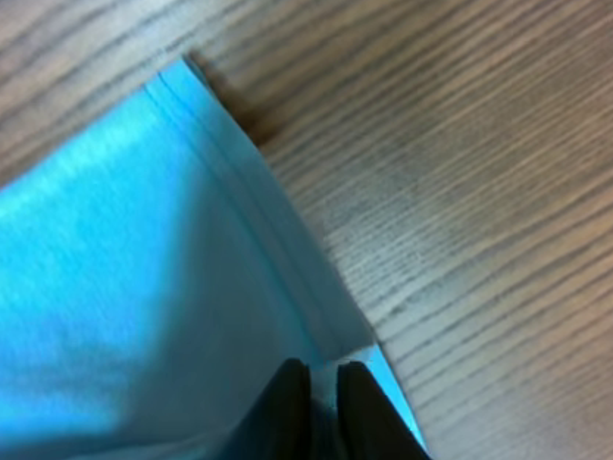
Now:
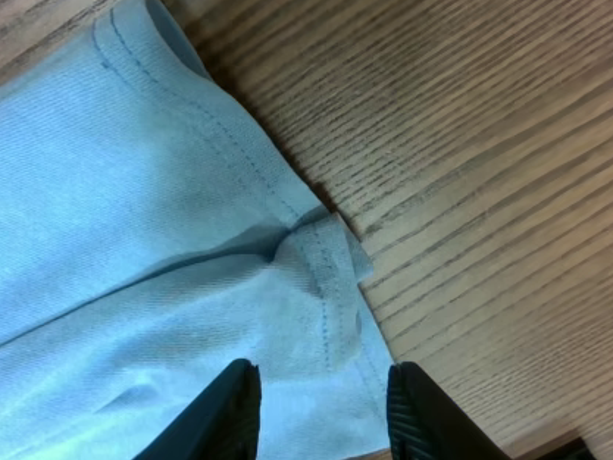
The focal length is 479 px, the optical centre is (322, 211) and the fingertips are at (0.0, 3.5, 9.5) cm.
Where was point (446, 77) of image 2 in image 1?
[460, 182]
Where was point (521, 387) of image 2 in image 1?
out of view
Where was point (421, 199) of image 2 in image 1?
[440, 284]
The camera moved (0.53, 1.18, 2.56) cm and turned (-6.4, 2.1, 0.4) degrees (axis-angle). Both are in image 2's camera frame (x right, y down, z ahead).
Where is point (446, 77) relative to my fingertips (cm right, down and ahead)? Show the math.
Same point in image 1: (460, 182)
Lens distortion: small
Without the rotation = (460, 182) rotated by (6.4, -2.1, -0.4) degrees = (442, 127)
Parallax in y = 127 − 77 = 50 px
Pixels from centre = 127 − 211 = -84 px
Depth = (focal length × move down − pixels from centre × move ahead) / parallax = (479 × 1.18 − (-84) × 2.56) / 50 = (565.22 − (-215.04)) / 50 = 780.26 / 50 = 15.6 cm
Right of the camera = (x − centre x) × depth / focal length = (446 − 322) × 15.6 / 479 = 4.0 cm
Down from the camera = (y − centre y) × depth / focal length = (77 − 211) × 15.6 / 479 = -4.4 cm
From the fingertips = (right, down, depth) − fingertips = (4.0, -4.4, 15.6) − (0.0, 3.5, 9.5) = (4.0, -7.9, 6.1) cm
Between the fingers? no
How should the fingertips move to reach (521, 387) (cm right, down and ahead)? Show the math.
Same point in image 1: out of view, so can't triangulate
Estimated depth ≈ 23.5 cm
Right of the camera ≈ 9.9 cm
Down from the camera ≈ 8.7 cm
From the fingertips = (right, down, depth) − fingertips = (9.9, 8.7, 23.5) − (0.0, 3.5, 9.5) = (9.9, 5.2, 14.0) cm
Between the fingers? no
